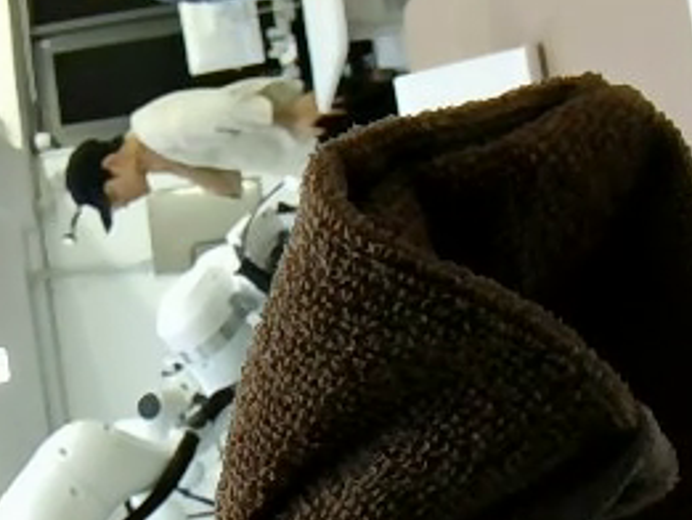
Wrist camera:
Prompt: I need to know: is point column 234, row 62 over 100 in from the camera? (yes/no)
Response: yes

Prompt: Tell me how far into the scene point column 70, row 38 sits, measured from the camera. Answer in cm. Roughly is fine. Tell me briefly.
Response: In this image, the depth of point column 70, row 38 is roughly 560 cm.

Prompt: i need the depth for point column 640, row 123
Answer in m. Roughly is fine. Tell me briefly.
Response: From where the picture was taken, point column 640, row 123 is about 0.12 m away.

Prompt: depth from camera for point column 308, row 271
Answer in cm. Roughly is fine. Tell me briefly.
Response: Measured from the camera, point column 308, row 271 is 11 cm away.

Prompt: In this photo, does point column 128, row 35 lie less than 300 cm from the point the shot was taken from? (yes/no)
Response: no

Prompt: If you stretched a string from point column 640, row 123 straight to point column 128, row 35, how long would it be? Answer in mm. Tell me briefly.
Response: Point column 640, row 123 and point column 128, row 35 sit about 5845 mm from each other.

